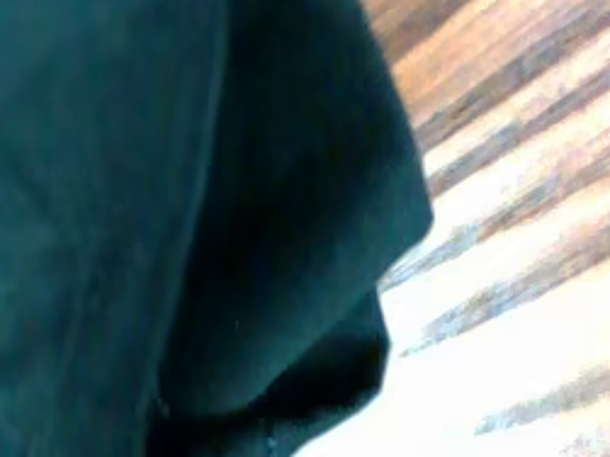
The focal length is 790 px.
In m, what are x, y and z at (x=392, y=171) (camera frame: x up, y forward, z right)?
(0.006, 0.084, 0.008)

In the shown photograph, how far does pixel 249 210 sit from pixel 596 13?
0.117 feet

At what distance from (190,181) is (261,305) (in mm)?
16

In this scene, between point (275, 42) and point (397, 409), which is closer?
point (275, 42)

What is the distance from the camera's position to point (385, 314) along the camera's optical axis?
0.10 metres

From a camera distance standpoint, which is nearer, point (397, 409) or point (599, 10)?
point (599, 10)

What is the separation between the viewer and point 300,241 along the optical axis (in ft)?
0.28

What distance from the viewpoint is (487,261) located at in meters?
0.09

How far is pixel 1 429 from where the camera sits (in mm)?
100

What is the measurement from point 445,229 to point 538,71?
1.8 centimetres

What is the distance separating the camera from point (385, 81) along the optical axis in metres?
0.08

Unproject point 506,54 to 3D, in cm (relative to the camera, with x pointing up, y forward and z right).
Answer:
(1.5, 7.8, 1.7)

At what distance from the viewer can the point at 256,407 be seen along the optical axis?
98 millimetres

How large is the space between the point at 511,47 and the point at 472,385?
43 mm

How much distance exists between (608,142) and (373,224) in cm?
2.3

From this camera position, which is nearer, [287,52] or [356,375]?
[287,52]

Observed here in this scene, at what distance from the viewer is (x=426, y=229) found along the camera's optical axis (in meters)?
0.09

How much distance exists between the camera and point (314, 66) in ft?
0.26

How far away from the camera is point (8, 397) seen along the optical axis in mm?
98

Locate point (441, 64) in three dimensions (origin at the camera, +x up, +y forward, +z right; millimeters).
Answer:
(15, 79, 12)

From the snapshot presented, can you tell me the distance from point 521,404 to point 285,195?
0.04 m
